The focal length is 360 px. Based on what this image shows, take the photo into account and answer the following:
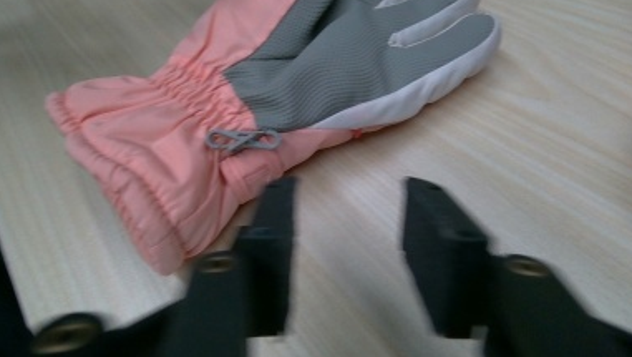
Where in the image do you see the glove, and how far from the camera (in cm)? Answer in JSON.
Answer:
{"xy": [296, 87], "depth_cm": 15.2}

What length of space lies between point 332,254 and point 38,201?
0.500 feet

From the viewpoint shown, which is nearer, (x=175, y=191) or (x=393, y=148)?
(x=175, y=191)

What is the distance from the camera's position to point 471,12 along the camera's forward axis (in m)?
0.182

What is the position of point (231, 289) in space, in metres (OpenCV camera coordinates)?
(-0.014, 0.018, 0.060)

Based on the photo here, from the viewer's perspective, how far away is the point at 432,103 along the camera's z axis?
177 mm

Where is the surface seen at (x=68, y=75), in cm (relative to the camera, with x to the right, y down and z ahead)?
(-15.9, -6.6, 23.0)

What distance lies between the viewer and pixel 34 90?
8.96 inches

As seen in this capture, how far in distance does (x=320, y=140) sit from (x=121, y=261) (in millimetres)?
102

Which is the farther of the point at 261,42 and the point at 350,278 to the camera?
the point at 261,42

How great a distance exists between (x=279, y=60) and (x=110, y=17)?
0.573ft

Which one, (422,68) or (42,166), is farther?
(42,166)

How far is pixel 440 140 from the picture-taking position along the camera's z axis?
16.6 centimetres

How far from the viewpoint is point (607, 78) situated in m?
0.170

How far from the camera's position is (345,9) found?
0.171m

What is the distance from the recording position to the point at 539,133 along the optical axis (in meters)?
0.160

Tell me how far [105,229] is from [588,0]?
0.911 feet

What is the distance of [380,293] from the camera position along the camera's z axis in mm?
135
